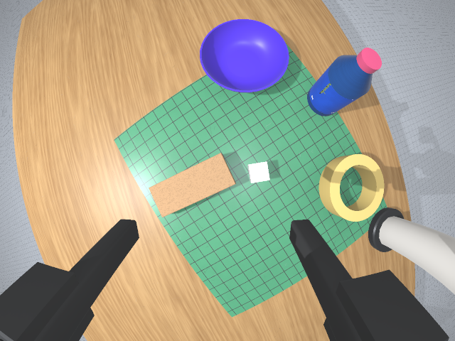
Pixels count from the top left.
(1) Quick one: fingertip distance to the bottle at <343, 82>?
Solution: ~0.249 meters
(2) Should the TCP slide left or right to align with the cube at <258, 172>?
Solution: right
(3) Distance of the bowl at <244, 55> from the gripper fingertips?
Solution: ~0.354 meters
(4) closest to fingertips? the box at <192, 185> / the roll of tape at <368, 188>
Solution: the box
(5) Must the jaws be moved left so they line up with pixel <327, 194>? (Y/N)
Solution: N
(6) What's the fingertip-to-target distance if the target is pixel <290, 192>?
Solution: ~0.276 meters
(7) Pixel <340, 207> — left of the gripper or not? (Y/N)
Solution: N
